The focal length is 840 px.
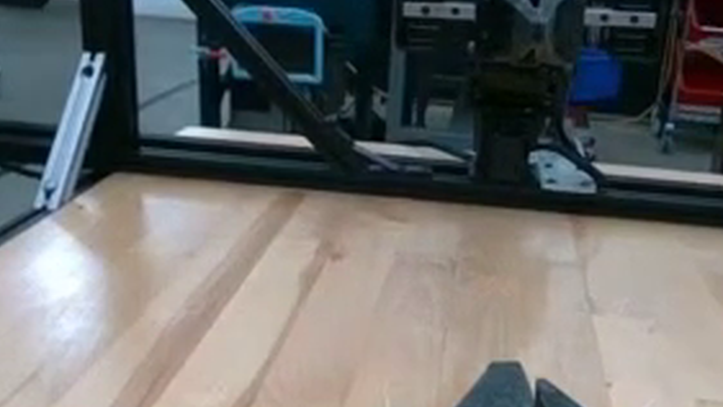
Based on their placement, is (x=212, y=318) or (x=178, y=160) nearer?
(x=212, y=318)

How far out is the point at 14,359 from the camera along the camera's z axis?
462 millimetres

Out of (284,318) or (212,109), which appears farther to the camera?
(212,109)

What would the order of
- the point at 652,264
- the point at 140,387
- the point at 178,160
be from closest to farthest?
the point at 140,387 < the point at 652,264 < the point at 178,160

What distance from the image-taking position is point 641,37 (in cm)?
57.6

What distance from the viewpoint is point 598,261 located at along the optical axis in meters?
0.62

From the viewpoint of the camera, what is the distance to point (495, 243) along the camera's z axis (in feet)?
2.14

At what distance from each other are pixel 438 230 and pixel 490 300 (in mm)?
131

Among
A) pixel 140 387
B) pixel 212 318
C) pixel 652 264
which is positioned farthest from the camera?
pixel 652 264

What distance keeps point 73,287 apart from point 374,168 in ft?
0.96

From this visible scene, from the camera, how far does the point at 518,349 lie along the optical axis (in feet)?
1.61

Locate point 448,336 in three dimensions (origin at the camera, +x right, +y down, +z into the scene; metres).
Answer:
(0.054, 0.081, 0.502)

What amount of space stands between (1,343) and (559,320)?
0.33 metres

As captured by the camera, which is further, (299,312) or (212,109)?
(212,109)

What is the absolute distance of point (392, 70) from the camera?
2.81 m

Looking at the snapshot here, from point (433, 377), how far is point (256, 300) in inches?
5.56

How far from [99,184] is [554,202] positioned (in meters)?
0.40

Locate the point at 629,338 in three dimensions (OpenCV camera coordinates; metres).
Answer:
(0.168, 0.085, 0.505)

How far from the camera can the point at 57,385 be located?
43.8 centimetres

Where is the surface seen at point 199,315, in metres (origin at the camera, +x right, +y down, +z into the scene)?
(-0.098, 0.069, 0.519)

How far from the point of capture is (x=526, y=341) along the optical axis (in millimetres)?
498

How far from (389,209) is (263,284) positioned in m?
0.18

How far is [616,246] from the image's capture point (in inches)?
25.86
